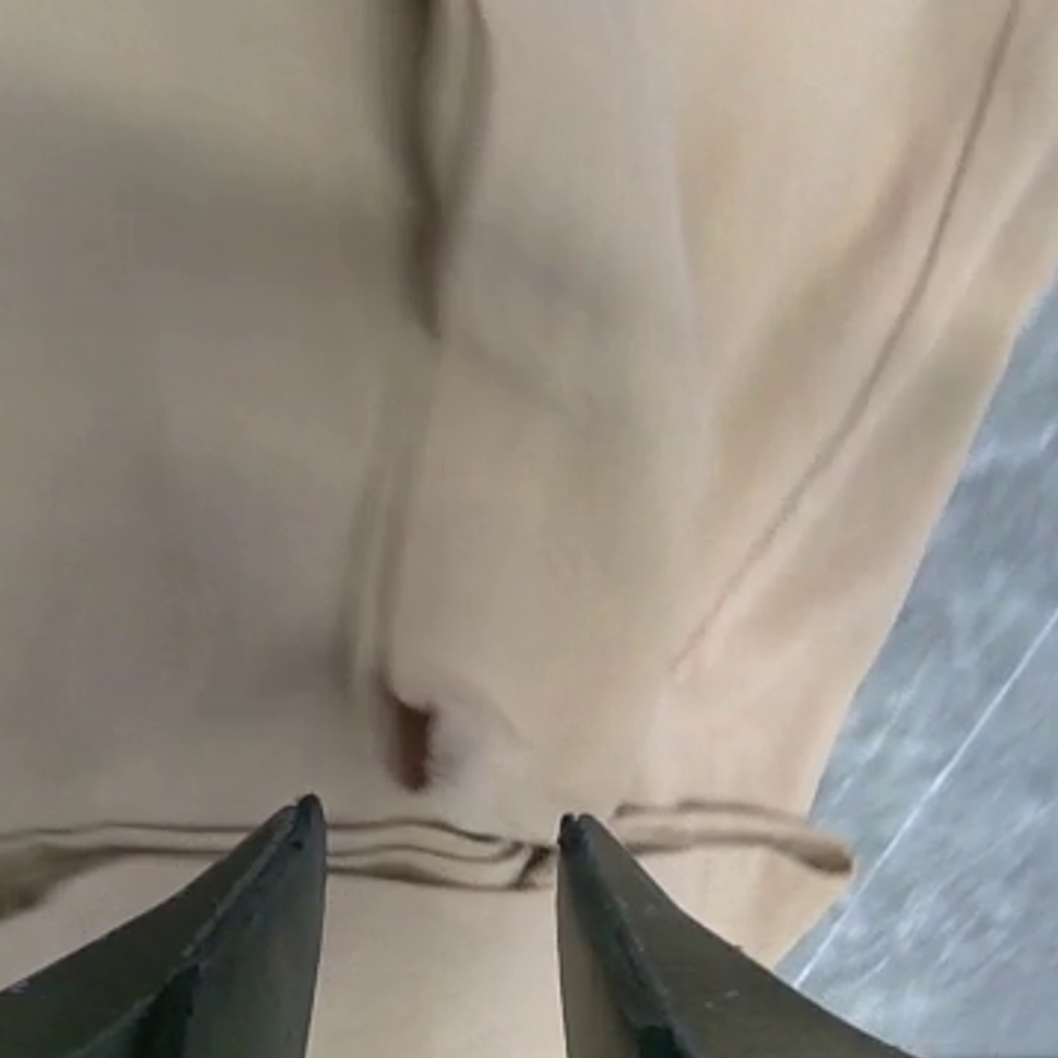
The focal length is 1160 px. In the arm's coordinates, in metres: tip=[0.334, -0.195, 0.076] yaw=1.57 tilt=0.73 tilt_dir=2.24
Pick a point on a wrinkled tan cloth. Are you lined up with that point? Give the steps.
Wrinkled tan cloth: pixel (446, 386)
Spot straight below the gripper: (234, 663)
Error right in the image ≈ 0.037 m
Error up in the image ≈ 0.044 m
Image right, in the arm's axes = (cos(yaw), sin(yaw)) = (cos(1.57), sin(1.57)) = (0.001, 1.000)
Image up, in the arm's axes = (-sin(yaw), cos(yaw)) = (-1.000, 0.001)
Move = error right · image right + error up · image up = 0.037 · (0.001, 1.000) + 0.044 · (-1.000, 0.001) = (-0.044, 0.037) m
Goal = tip + move = (0.334, -0.195) + (-0.044, 0.037) = (0.290, -0.158) m
Distance to move = √((-0.044)² + 0.037²) = 0.057 m
Lined up (within 0.02 m)? 0.057 ≥ 0.02, so no
